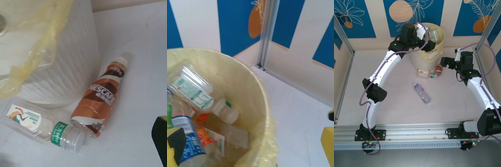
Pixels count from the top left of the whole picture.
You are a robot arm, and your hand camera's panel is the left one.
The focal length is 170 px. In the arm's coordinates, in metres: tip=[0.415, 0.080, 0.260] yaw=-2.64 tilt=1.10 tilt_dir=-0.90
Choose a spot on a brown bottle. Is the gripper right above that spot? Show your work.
Brown bottle: pixel (100, 99)
Spot straight below the gripper: (113, 160)
Error right in the image ≈ -0.003 m
Error up in the image ≈ 0.087 m
Image right, in the arm's axes = (cos(yaw), sin(yaw)) = (cos(-2.64), sin(-2.64)) = (-0.877, -0.481)
Image up, in the arm's axes = (-sin(yaw), cos(yaw)) = (0.481, -0.877)
Move = error right × image right + error up × image up = -0.003 × (-0.877, -0.481) + 0.087 × (0.481, -0.877) = (0.044, -0.075) m
Goal = tip + move = (0.415, 0.080) + (0.044, -0.075) = (0.459, 0.005) m
Length of the move = √(0.044² + (-0.075)²) = 0.087 m
Lined up (within 0.02 m)? 0.087 ≥ 0.02, so no
